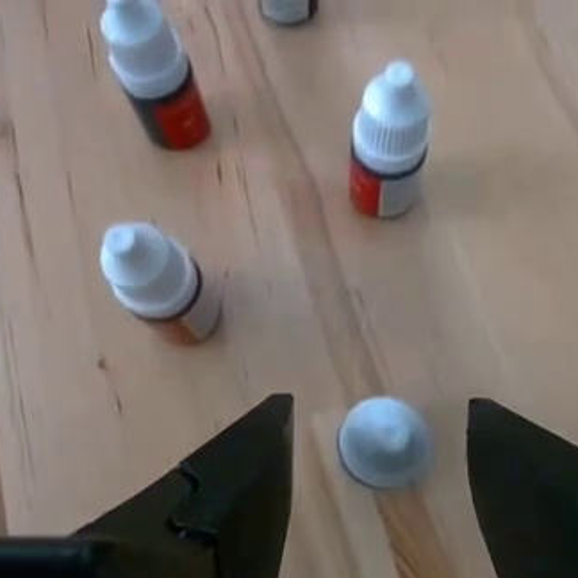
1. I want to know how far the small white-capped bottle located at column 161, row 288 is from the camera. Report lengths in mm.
Its depth is about 118 millimeters.
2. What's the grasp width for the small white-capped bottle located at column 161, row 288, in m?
My estimate is 0.017 meters.
